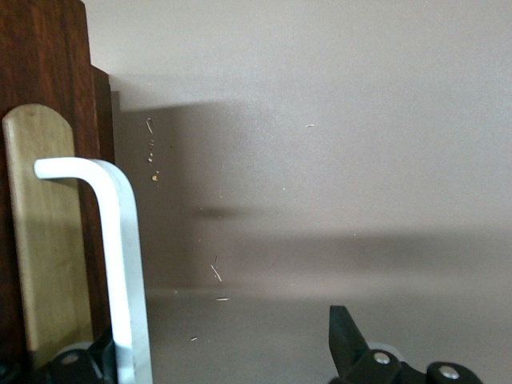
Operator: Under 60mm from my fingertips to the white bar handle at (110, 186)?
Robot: no
